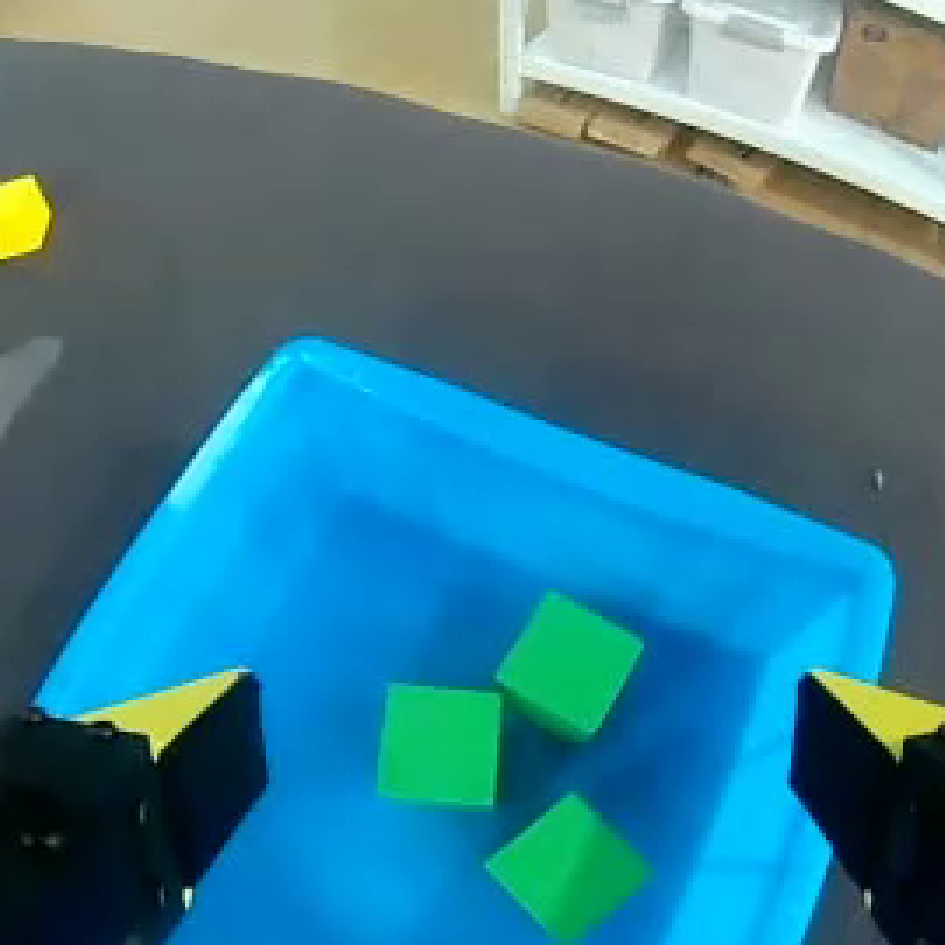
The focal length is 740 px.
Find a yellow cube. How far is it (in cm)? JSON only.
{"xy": [15, 211], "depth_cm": 29.7}
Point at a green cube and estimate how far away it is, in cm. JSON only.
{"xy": [568, 666], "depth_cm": 18.3}
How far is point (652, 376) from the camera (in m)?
0.282
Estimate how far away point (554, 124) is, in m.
1.540
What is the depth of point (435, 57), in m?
1.741
